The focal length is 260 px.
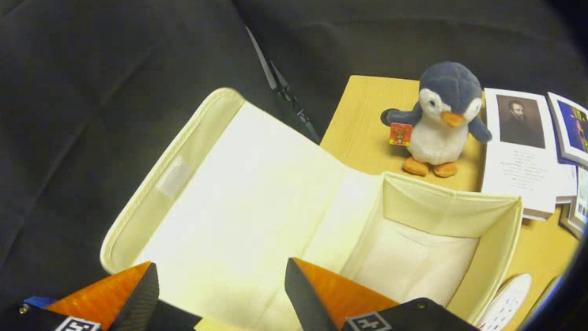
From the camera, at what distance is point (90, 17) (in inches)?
14.06

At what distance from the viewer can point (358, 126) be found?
1.991 feet

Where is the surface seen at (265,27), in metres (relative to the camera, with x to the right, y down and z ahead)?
(-0.064, -0.521, 0.743)

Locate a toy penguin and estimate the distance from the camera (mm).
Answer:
[439, 118], 342 mm

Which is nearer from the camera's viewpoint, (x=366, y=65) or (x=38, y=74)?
(x=38, y=74)

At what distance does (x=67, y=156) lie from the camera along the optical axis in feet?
1.369

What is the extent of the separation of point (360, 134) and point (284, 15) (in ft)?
1.534

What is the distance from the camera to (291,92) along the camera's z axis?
102.3cm

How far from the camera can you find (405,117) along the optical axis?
16.51 inches

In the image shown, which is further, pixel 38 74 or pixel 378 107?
pixel 378 107

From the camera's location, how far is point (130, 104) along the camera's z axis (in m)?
0.518

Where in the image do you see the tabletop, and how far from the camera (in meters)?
(359, 126), 0.606 meters

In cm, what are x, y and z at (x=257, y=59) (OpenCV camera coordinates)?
(-10.6, -41.3, 81.1)

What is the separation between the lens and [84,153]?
45.2 cm

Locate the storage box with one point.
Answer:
(486,216)

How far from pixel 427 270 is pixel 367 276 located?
10.4 centimetres

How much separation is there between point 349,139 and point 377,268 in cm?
33.1

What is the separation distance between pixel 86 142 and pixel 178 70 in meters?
0.324

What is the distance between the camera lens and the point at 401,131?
17.41 inches

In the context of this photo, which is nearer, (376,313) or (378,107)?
(376,313)
